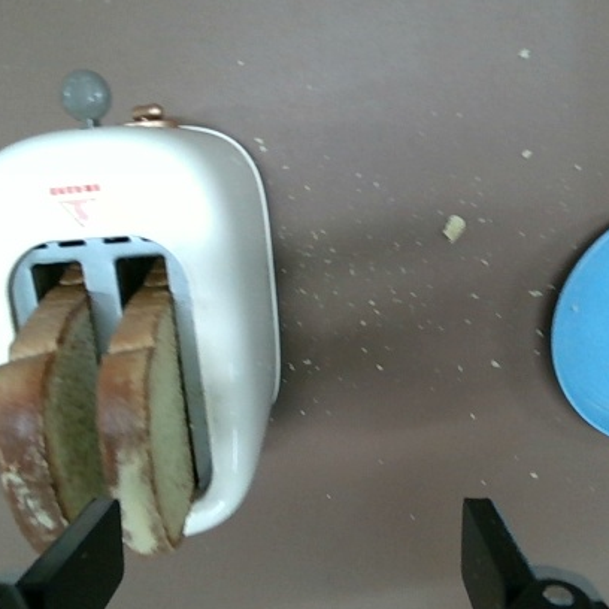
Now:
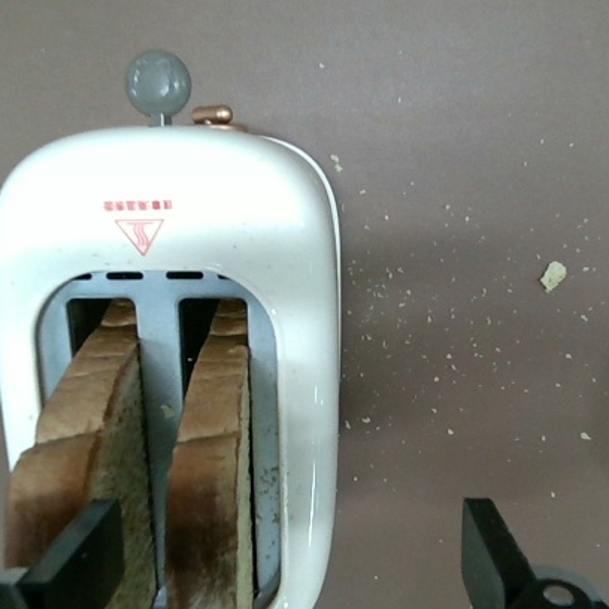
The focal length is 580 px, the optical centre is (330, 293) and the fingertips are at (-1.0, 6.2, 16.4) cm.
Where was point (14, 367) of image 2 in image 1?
out of view
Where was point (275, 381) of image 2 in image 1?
[192, 316]
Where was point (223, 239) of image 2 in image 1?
[141, 211]
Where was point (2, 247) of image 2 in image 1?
out of view
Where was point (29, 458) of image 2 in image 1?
[2, 368]
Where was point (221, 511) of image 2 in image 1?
[135, 393]
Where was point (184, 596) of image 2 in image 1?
[112, 450]
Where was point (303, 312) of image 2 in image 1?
[209, 262]
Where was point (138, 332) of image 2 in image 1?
[86, 286]
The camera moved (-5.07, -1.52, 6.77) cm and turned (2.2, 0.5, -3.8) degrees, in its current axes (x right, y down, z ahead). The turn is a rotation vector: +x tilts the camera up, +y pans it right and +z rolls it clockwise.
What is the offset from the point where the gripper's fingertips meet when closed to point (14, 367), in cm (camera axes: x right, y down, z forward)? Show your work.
In image 1: out of view, so can't triangulate
Depth by eye ≈ 21.4 cm
Right of the camera ≈ -11.8 cm
Down from the camera ≈ 2.8 cm
Offset = (right, down, depth) − fingertips = (-11.8, 2.8, 21.4) − (-1.0, 6.2, 16.4) = (-10.8, -3.4, 5.0) cm
If I closed now, would that point be between the fingertips? no
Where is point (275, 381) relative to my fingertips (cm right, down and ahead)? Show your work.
In image 1: (192, 316)
Lens distortion: small
With the camera's turn undone = (192, 316) rotated by (-2.2, -0.5, 3.8) degrees = (184, 329)
Shift in x = 184 − 275 = -91 px
Pixels from centre = 184 − 330 = -146 px
Depth = (focal length × move right − pixels from centre × move ahead) / shift = (580 × (-5.07) − (-146) × 6.77) / (-91) = (-2940.6 − (-988.42)) / (-91) = -1952.18 / (-91) = 21.5 cm
Right of the camera = (x − centre x) × depth / focal length = (275 − 330) × 21.5 / 580 = -2.0 cm
Down from the camera = (y − centre y) × depth / focal length = (381 − 293) × 21.5 / 580 = 3.3 cm
Offset = (right, down, depth) − fingertips = (-2.0, 3.3, 21.5) − (-1.0, 6.2, 16.4) = (-1.0, -2.9, 5.1) cm
If I closed now, would that point be between the fingertips? no
